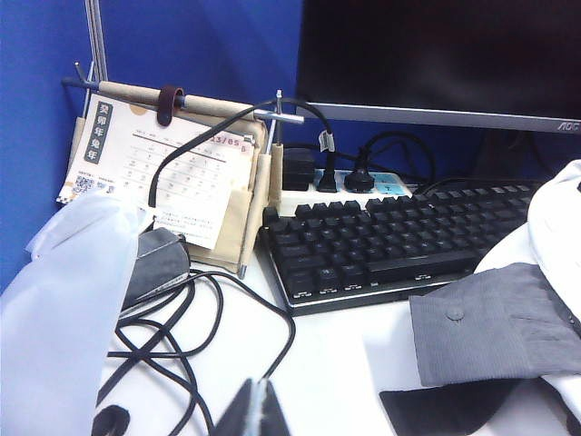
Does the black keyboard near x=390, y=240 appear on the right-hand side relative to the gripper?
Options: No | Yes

Yes

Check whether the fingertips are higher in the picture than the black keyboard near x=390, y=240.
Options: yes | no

no

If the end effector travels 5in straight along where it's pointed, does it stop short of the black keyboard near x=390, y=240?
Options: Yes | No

Yes

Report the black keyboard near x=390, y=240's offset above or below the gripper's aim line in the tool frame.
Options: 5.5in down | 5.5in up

5.5in down

